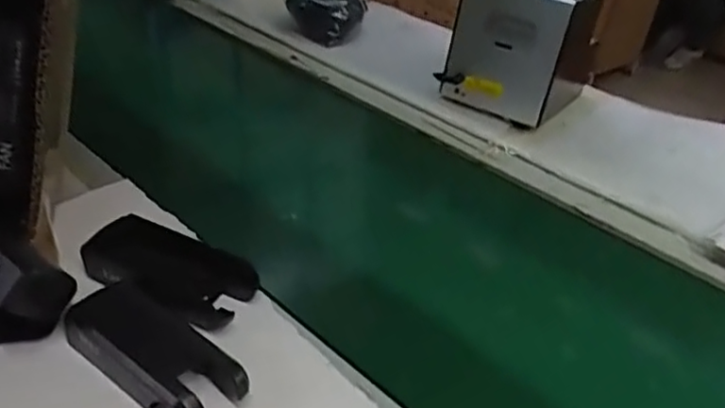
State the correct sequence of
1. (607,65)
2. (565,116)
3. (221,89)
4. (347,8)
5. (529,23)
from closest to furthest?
(529,23) → (565,116) → (347,8) → (221,89) → (607,65)

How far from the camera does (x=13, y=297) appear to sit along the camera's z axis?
35.4 cm

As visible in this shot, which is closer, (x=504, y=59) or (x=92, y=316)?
(x=92, y=316)

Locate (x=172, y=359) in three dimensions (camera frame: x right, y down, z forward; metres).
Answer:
(-0.109, 0.089, 0.376)

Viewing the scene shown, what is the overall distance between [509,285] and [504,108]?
27.7cm

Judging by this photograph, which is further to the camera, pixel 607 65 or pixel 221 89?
pixel 607 65

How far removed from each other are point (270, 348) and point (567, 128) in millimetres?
481

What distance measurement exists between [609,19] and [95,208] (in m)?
2.348

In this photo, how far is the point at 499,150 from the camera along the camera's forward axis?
679 mm

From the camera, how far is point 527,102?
701 mm

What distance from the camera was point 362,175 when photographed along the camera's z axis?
106.1cm

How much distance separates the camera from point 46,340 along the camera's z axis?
38.3cm

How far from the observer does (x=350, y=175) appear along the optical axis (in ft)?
3.573

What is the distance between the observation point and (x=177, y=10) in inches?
41.97

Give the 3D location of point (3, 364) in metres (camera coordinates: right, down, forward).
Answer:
(-0.208, 0.093, 0.382)

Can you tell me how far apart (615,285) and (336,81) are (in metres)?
0.434

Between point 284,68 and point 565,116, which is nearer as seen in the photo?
point 565,116

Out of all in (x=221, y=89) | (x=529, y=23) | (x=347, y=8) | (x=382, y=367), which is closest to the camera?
(x=382, y=367)

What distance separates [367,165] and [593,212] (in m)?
0.476

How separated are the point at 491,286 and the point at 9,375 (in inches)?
13.38

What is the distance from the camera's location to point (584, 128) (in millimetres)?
741

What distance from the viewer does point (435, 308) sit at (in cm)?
52.3

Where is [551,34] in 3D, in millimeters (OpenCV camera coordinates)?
(191, -171, 663)
